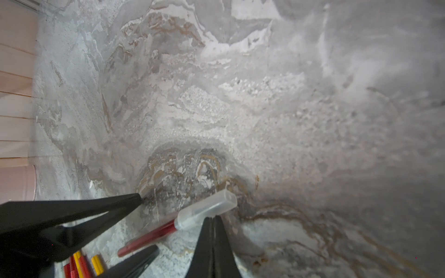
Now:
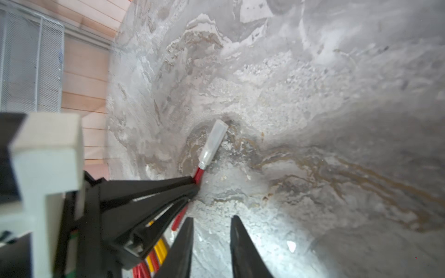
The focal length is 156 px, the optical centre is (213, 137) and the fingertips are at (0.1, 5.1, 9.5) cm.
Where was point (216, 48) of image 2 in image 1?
[195, 46]
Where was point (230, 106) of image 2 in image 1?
[212, 129]
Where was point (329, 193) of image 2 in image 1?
[348, 276]
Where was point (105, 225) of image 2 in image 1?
out of view
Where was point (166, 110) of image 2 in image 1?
[119, 114]
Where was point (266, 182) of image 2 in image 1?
[260, 243]
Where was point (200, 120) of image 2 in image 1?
[168, 139]
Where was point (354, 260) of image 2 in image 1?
out of view
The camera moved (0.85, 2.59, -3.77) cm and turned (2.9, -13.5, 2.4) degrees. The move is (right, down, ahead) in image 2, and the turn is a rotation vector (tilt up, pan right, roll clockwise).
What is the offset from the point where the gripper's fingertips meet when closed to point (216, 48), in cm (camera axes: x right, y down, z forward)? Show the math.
Same point in image 1: (195, 46)
Lens distortion: small
With the camera's turn undone = (195, 46) rotated by (-2.9, 13.5, -2.4) degrees = (228, 57)
Disparity in x = 228 − 216 = 12 px
Pixels from centre = 228 − 213 = 15 px
Depth = (focal length × move right − pixels from centre × move ahead) / disparity = (156 × 0.85 − 15 × (-3.77)) / 12 = (132.6 − (-56.55)) / 12 = 189.15 / 12 = 15.8 cm
Right of the camera ≈ 0.3 cm
Down from the camera ≈ -8.4 cm
From the fingertips = (right, down, depth) − fingertips = (0.3, -8.4, 15.8) − (0.1, 5.1, 9.5) = (0.2, -13.5, 6.3) cm
Is that point where the fingertips would close? no
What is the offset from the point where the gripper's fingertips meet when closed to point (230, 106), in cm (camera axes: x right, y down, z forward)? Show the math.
Same point in image 1: (212, 129)
Lens distortion: small
With the camera's turn undone = (212, 129) rotated by (-2.9, 13.5, -2.4) degrees = (249, 136)
Disparity in y = 136 − 106 = 30 px
Pixels from centre = 136 − 137 = -1 px
Depth = (focal length × move down − pixels from centre × move ahead) / disparity = (156 × 2.59 − (-1) × (-3.77)) / 30 = (404.04 − 3.77) / 30 = 400.27 / 30 = 13.3 cm
Right of the camera ≈ 1.4 cm
Down from the camera ≈ -2.5 cm
From the fingertips = (right, down, depth) − fingertips = (1.4, -2.5, 13.3) − (0.1, 5.1, 9.5) = (1.3, -7.6, 3.8) cm
Is that point where the fingertips would close? no
